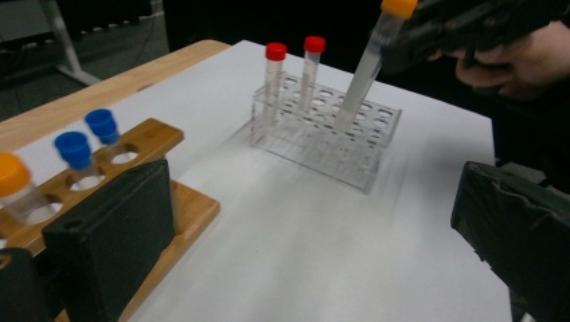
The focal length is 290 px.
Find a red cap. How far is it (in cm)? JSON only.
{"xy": [276, 50], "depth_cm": 28.4}
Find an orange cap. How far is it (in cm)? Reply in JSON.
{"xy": [15, 172], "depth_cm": 13.8}
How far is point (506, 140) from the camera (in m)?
1.022
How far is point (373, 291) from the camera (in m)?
0.243
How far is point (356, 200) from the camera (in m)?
0.319
